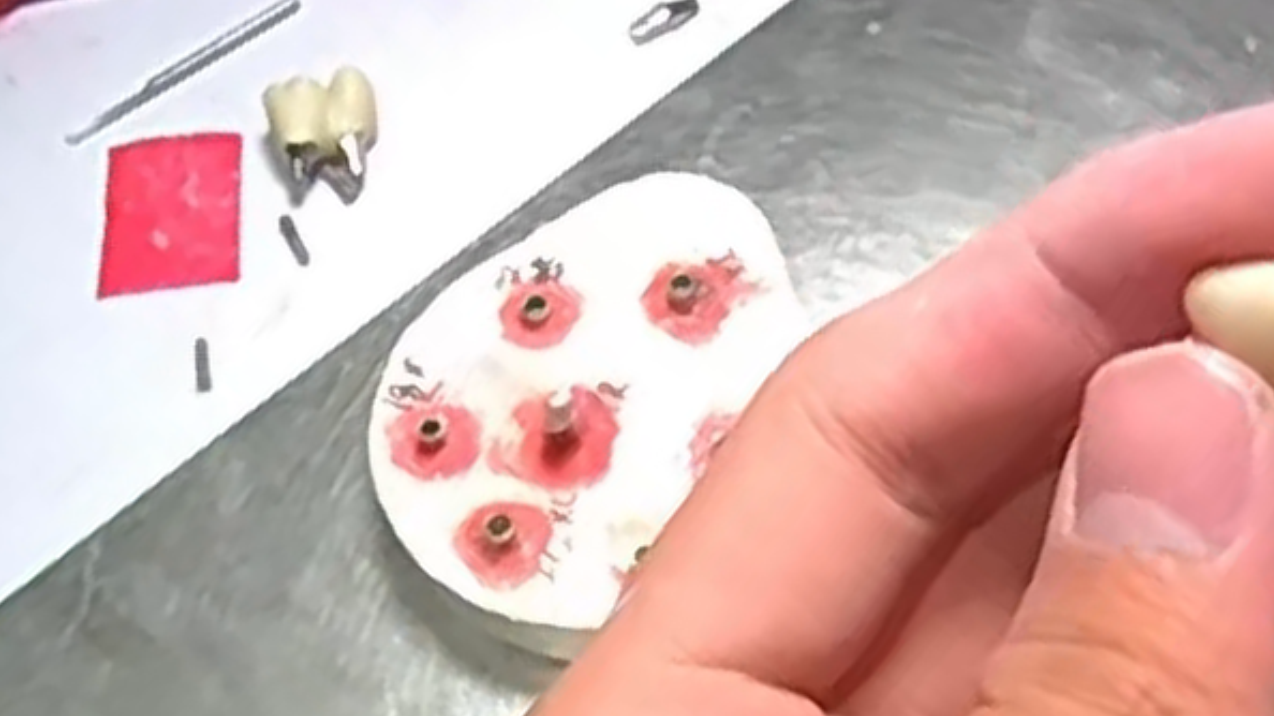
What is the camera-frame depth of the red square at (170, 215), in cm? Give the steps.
Opposite edges: (170, 136), (170, 290)
True size across the view ≈ 2.4 cm
Size in pixels = 290 − 136 = 154 px
Focal length ≈ 1600 px
Distance from the camera = focal length × true size / size in pixels = 1600 × 2.4 / 154 = 24.9 cm
